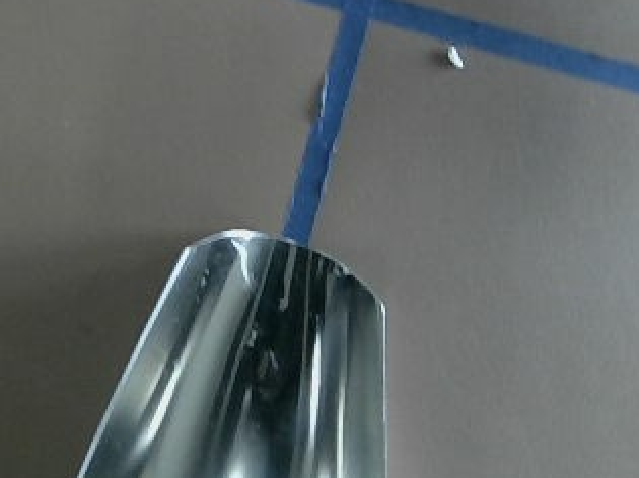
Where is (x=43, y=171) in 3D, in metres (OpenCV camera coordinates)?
(-0.097, -0.024, 0.323)

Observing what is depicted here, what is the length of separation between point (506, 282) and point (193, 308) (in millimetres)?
111

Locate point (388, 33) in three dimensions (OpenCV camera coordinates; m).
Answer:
(0.025, -0.074, 0.336)

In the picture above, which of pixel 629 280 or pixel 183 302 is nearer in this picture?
pixel 183 302

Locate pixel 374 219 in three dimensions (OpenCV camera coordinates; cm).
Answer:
(1.9, -0.7, 33.6)

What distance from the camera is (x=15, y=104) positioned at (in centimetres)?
32.1

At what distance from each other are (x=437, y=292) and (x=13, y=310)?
0.148 metres

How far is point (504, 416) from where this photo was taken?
341 millimetres

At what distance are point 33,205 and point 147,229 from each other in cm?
4.1

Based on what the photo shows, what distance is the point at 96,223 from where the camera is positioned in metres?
0.324

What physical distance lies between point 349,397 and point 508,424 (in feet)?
0.198

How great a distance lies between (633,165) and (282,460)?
16.2 cm

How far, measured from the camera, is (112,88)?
0.325 metres

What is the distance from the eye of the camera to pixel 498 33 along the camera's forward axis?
34.1cm

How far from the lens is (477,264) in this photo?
0.340 m

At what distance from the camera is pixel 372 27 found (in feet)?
1.101

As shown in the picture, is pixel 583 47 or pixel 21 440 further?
pixel 583 47

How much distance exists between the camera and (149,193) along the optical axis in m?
0.327

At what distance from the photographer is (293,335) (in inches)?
12.40

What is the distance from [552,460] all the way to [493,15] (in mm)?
158

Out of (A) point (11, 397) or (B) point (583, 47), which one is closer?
(A) point (11, 397)
